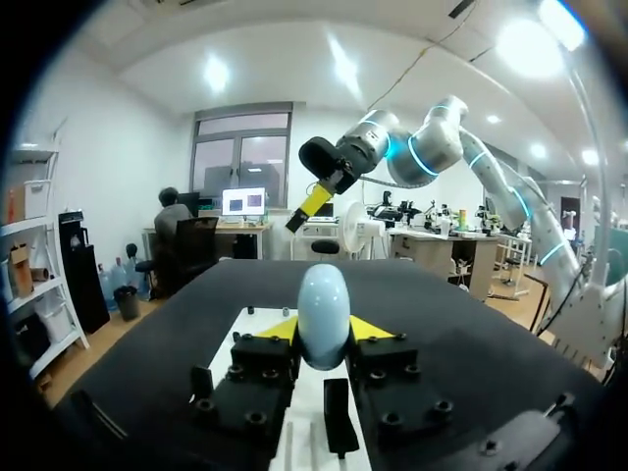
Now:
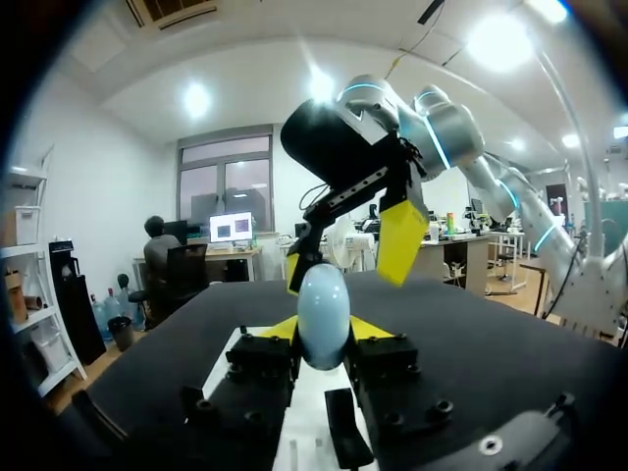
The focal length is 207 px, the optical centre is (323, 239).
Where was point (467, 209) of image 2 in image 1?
[480, 208]
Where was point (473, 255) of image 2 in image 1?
[481, 255]
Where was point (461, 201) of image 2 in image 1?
[476, 198]
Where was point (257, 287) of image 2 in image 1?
[264, 268]
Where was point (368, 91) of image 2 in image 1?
moved
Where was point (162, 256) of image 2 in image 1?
[171, 227]
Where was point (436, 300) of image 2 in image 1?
[438, 300]
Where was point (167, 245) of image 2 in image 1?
[177, 217]
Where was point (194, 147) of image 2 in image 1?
[211, 120]
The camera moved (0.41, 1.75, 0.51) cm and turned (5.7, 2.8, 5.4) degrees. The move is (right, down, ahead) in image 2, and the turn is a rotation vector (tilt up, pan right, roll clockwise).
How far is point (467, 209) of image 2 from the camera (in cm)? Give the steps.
Same point in image 1: (480, 208)
Lens distortion: too large to triangulate
Depth ≈ 160.0 cm
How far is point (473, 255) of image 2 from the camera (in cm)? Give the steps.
Same point in image 1: (481, 255)
Lens distortion: too large to triangulate
Depth ≈ 151.9 cm
